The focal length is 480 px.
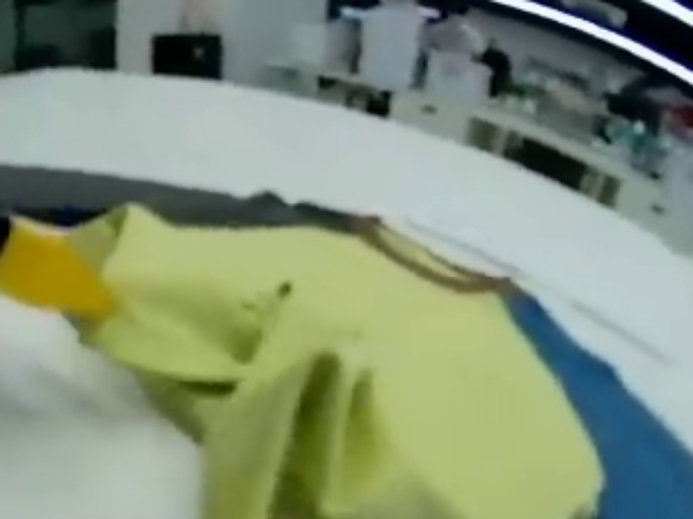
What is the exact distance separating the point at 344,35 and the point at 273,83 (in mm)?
613

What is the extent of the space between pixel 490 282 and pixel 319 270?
0.149 m

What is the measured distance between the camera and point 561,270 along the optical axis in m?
0.470

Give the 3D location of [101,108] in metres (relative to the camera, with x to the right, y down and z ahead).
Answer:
(-0.413, -0.290, 0.753)

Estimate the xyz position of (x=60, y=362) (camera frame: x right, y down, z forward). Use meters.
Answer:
(-0.132, 0.045, 0.190)

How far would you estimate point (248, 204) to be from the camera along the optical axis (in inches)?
15.99

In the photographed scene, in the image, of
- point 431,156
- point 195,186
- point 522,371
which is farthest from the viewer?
point 431,156

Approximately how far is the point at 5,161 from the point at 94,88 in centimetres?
62.7

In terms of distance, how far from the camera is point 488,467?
17.2 cm

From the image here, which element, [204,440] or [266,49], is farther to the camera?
[266,49]

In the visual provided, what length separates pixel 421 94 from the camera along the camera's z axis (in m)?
2.282

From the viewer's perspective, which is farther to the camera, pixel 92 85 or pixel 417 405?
pixel 92 85

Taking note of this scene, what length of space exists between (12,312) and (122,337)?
9.0 centimetres

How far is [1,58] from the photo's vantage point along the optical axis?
4.152 meters

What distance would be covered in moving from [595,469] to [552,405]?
40 mm

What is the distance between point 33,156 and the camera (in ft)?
1.539

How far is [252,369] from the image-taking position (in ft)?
0.658

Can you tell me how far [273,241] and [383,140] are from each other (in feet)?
1.771

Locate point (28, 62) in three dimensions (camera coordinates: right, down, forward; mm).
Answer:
(-3260, -2402, 4178)

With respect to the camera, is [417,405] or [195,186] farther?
[195,186]

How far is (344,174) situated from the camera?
0.562 meters

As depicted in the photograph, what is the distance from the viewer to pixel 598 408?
10.55 inches

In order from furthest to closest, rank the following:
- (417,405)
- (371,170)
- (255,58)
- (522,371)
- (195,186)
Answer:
(255,58) → (371,170) → (195,186) → (522,371) → (417,405)
